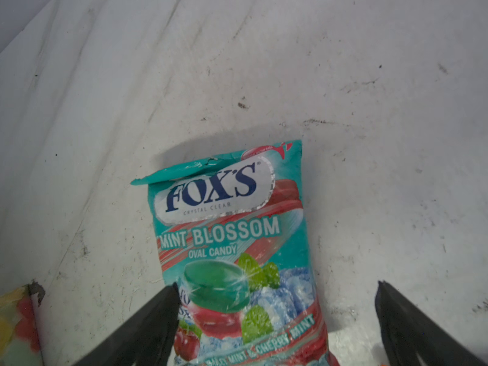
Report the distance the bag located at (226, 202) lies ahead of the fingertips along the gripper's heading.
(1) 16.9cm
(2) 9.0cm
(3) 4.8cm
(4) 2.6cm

3

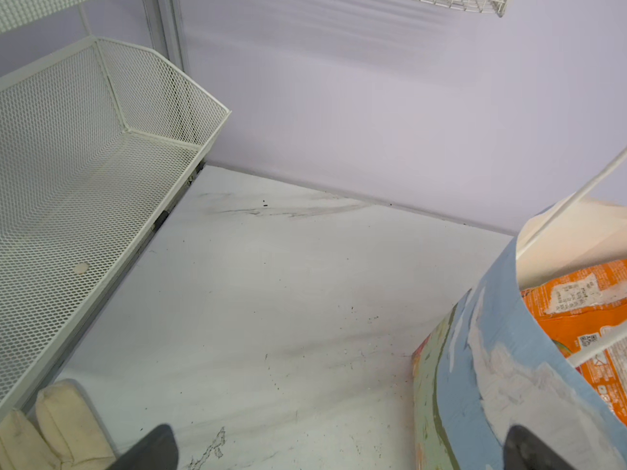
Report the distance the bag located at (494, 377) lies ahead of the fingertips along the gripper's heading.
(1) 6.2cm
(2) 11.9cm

1

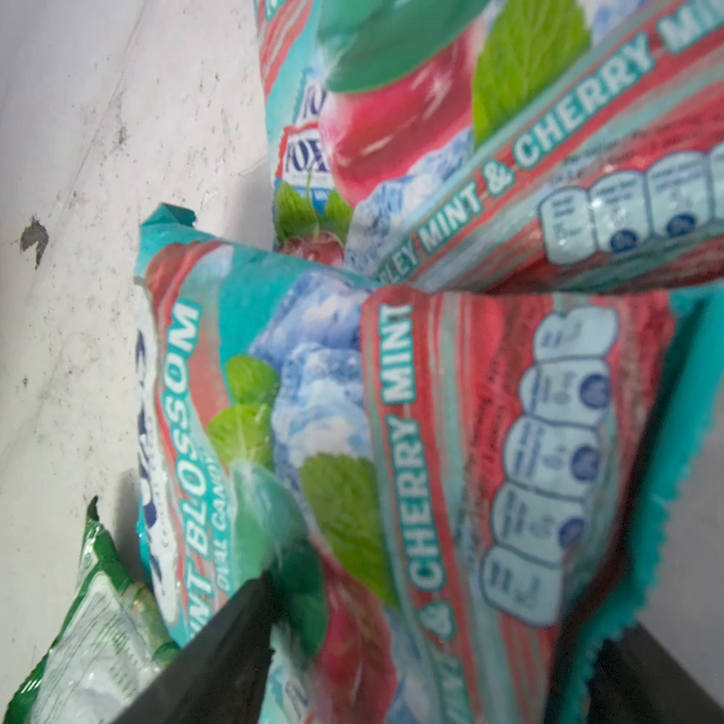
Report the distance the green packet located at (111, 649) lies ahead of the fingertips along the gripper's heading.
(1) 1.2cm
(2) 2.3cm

2

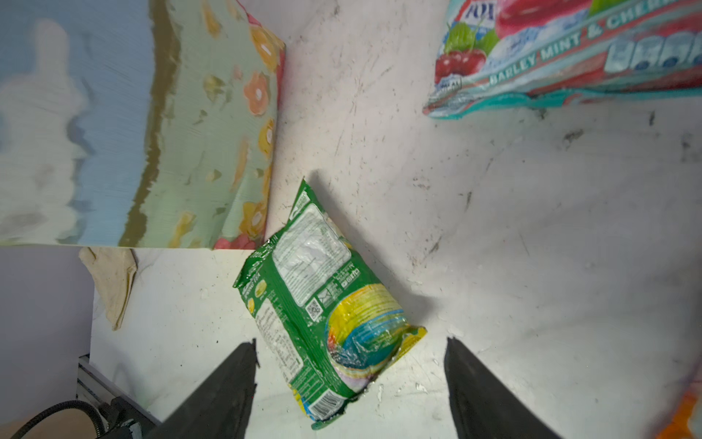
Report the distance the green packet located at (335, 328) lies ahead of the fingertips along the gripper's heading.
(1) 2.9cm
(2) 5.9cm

2

